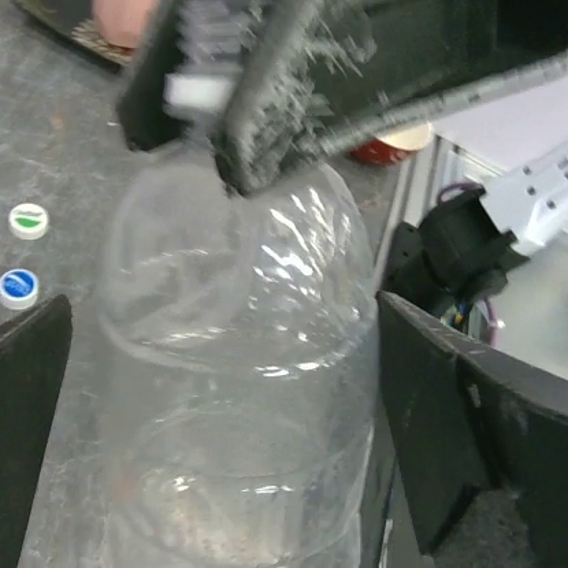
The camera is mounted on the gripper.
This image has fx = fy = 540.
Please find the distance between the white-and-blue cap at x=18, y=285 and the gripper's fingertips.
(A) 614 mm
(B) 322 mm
B
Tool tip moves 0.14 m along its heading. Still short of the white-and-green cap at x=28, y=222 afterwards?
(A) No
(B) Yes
B
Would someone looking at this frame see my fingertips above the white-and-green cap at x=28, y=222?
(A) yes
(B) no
B
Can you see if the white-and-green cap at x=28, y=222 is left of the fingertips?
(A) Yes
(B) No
A
